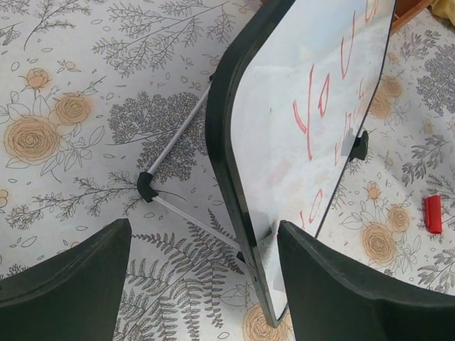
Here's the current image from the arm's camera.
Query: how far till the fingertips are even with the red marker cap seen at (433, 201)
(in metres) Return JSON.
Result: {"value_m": 0.129}
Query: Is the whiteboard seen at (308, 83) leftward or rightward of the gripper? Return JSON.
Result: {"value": "right"}
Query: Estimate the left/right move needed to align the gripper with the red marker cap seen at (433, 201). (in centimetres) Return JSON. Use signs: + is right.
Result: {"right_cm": 24.1}
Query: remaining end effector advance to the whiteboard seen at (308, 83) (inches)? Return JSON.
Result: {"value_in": 1.5}
